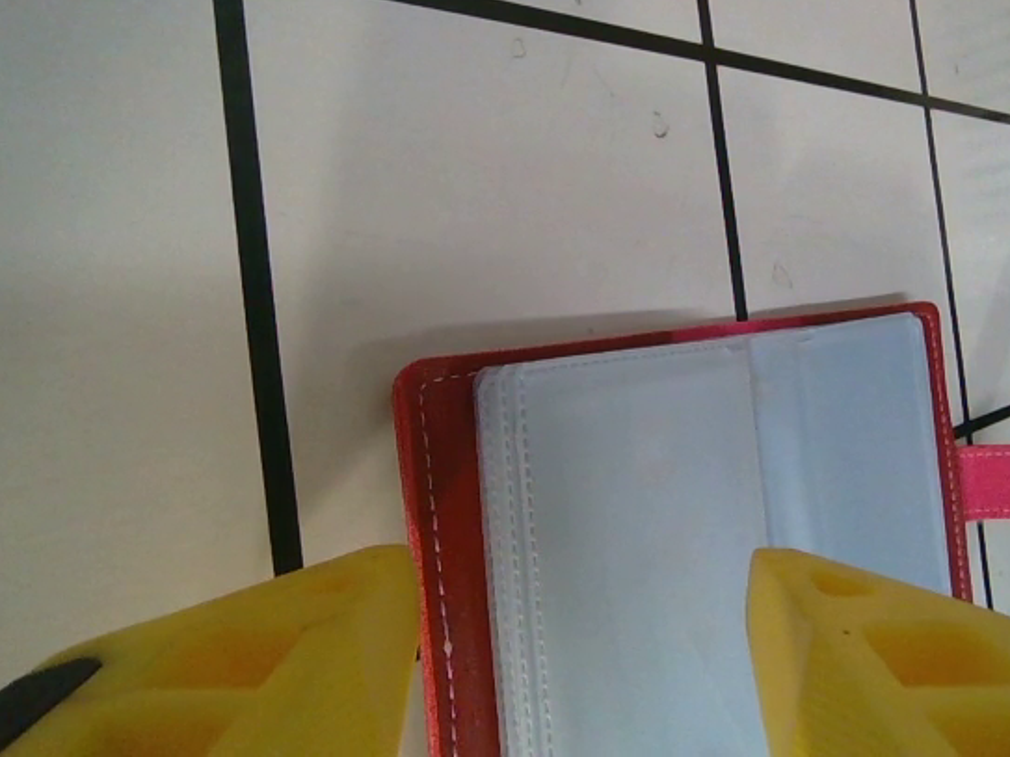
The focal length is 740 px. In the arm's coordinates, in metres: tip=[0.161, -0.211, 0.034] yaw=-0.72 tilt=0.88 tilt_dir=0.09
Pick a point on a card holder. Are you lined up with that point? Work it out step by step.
Card holder: at (704, 460)
Going straight down, the gripper lands at: (511, 564)
Error right in the image ≈ 0.041 m
Error up in the image ≈ 0.013 m
Image right, in the arm's axes = (cos(yaw), sin(yaw)) = (cos(-0.72), sin(-0.72)) = (0.752, -0.659)
Image up, in the arm's axes = (-sin(yaw), cos(yaw)) = (0.659, 0.752)
Move = error right * image right + error up * image up = 0.041 * (0.752, -0.659) + 0.013 * (0.659, 0.752) = (0.039, -0.017) m
New position = tip + move = (0.161, -0.211) + (0.039, -0.017) = (0.200, -0.228) m
Length of the move = sqrt(0.039^2 + (-0.017)^2) = 0.043 m
Lined up (within 0.02 m)? 0.043 >= 0.02, so no
